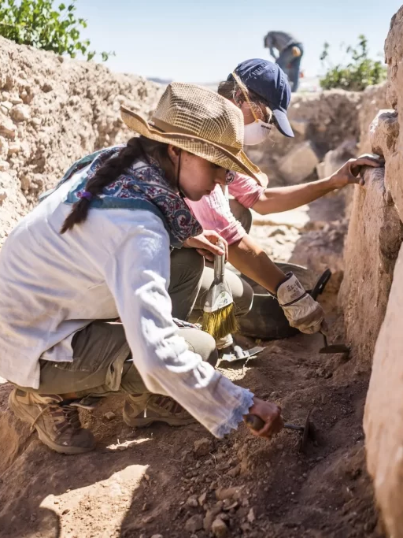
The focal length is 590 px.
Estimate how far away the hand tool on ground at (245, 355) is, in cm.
279.7
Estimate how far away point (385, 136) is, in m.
2.316
